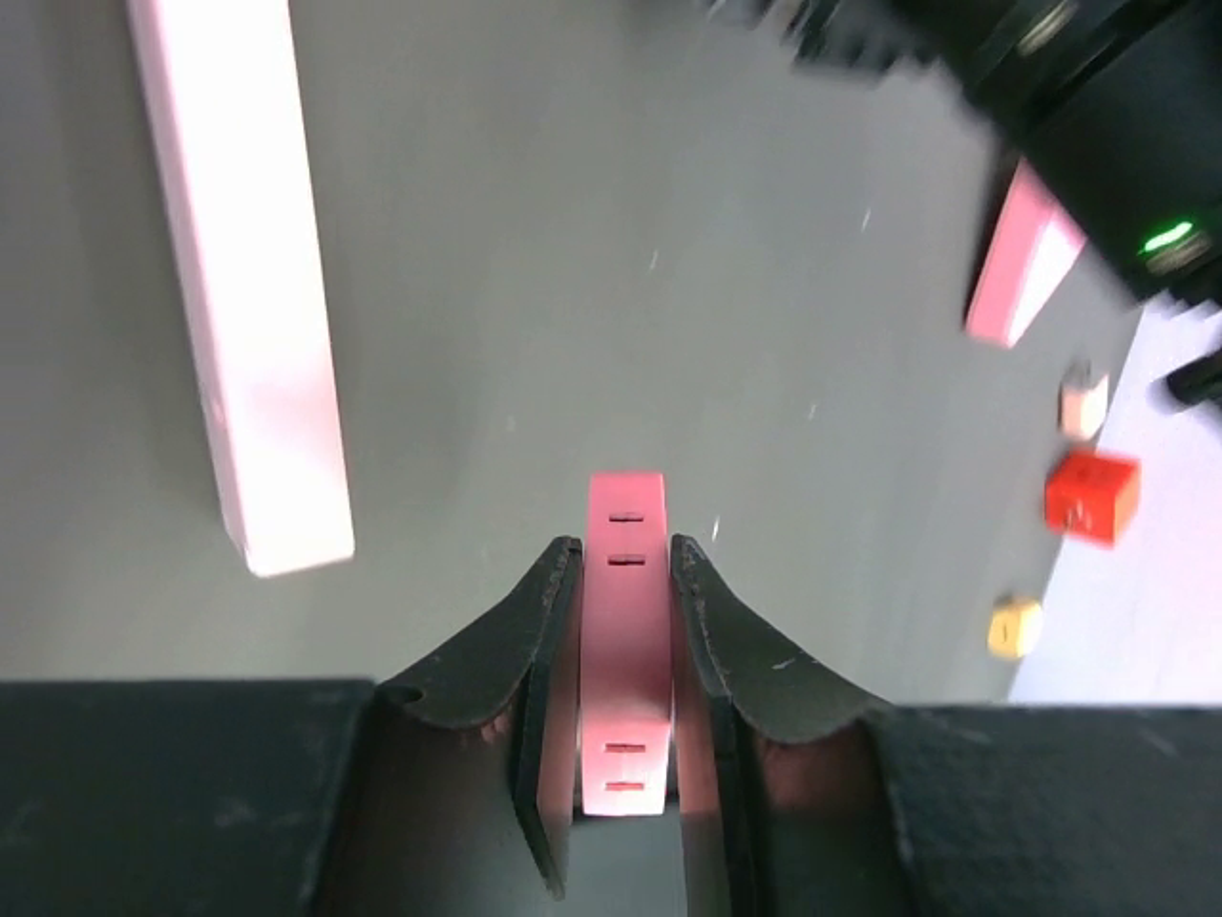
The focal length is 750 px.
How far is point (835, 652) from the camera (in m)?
0.50
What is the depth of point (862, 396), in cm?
44.2
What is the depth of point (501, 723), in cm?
7.2
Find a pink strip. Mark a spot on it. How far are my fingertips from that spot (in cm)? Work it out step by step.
Where the fingertips would meet: pixel (625, 556), depth ≈ 14.9 cm
Pink strip: pixel (625, 593), depth ≈ 14.2 cm
Ahead = object depth − fingertip depth = 14.2 − 14.9 = -0.7 cm
Right of the fingertips ≈ 0.0 cm
Down from the fingertips ≈ 0.6 cm
Straight-line distance = √(ahead² + right² + down²) = √((-0.7)² + 0.0² + 0.6²) = 0.9 cm
